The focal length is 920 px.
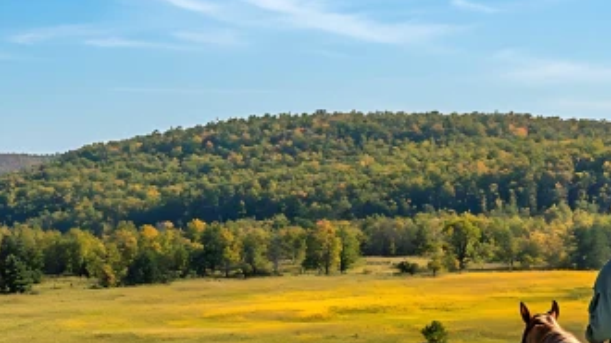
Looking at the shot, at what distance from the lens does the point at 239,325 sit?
3058 inches

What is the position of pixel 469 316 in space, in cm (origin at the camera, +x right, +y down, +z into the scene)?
(1327, 1183, 7554)

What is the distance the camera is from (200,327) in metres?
78.3

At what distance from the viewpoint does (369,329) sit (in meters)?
69.9

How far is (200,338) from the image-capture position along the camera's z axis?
70559 millimetres

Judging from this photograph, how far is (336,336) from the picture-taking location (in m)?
67.9

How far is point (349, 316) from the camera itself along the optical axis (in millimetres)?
79430

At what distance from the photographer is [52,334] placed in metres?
75.4

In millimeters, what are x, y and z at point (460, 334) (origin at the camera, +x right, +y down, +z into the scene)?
(11146, 11867, 67044)

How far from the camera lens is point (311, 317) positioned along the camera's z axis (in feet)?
260

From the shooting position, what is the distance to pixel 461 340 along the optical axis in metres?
65.2
